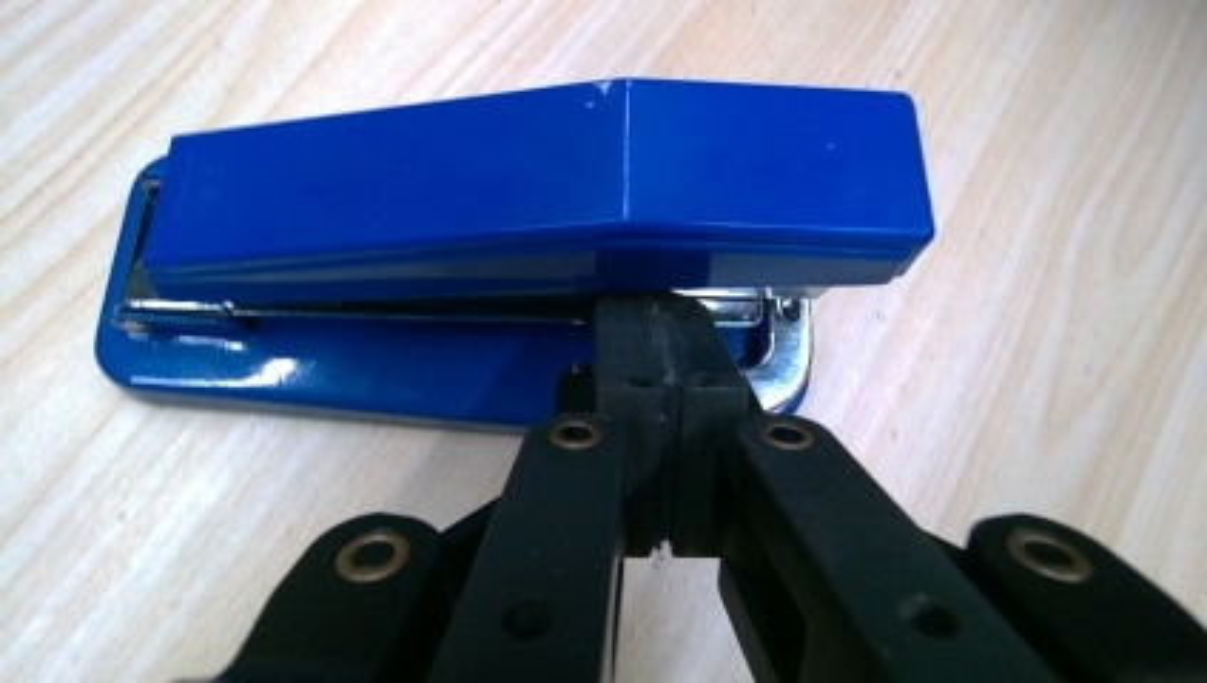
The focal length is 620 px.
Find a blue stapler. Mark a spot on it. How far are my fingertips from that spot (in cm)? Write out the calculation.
Where the fingertips would meet: at (658, 352), depth ≈ 11.2 cm
Blue stapler: at (371, 257), depth ≈ 9.0 cm
Ahead = object depth - fingertip depth = 9.0 - 11.2 = -2.2 cm
Right of the fingertips ≈ -4.4 cm
Down from the fingertips ≈ -1.4 cm
Total distance = sqrt(ahead^2 + right^2 + down^2) = sqrt((-2.2)^2 + (-4.4)^2 + (-1.4)^2) = 5.1 cm
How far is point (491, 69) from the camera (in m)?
0.15
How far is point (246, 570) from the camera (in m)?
0.11
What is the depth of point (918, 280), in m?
0.14
